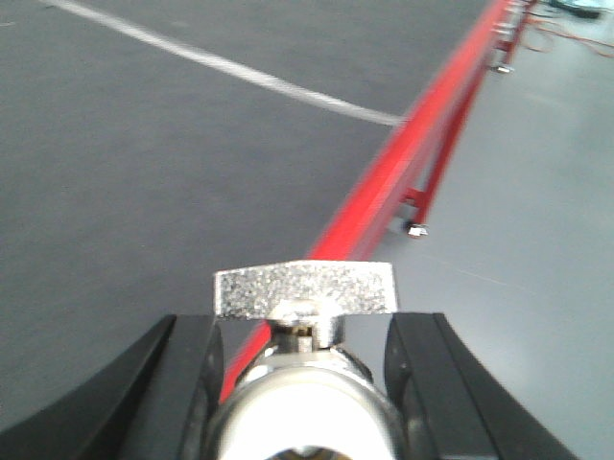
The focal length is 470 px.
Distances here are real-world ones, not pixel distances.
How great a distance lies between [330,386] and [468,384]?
0.083 ft

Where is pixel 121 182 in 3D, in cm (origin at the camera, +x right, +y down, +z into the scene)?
(-20.1, -3.1, 54.9)

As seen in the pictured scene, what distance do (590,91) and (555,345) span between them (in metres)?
1.492

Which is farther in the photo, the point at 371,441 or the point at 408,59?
the point at 408,59

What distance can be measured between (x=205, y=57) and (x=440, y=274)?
91.2 cm

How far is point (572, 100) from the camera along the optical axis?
210.6 centimetres

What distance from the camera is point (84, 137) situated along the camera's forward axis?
61.3cm

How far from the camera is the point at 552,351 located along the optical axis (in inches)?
47.23

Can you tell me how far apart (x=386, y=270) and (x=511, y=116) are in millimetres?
2067

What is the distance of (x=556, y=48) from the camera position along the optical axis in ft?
8.114

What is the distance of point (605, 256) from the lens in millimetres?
1426

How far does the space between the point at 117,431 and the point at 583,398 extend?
52.21 inches

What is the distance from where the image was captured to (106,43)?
819 mm

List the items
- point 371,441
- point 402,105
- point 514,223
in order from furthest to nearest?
point 514,223 > point 402,105 > point 371,441

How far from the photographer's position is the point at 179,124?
0.645 meters

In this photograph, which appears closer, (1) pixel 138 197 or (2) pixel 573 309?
(1) pixel 138 197

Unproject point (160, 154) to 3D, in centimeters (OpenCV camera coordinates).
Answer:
(-16.9, -6.8, 59.2)

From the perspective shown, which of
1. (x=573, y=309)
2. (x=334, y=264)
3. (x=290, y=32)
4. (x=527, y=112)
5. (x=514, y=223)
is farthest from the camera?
(x=527, y=112)

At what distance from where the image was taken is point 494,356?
1193mm

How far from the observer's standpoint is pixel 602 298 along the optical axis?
1313 mm

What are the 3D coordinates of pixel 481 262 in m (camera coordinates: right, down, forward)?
(0.544, 0.156, 1.400)

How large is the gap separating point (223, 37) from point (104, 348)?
61.9cm

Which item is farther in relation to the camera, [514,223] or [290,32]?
[514,223]
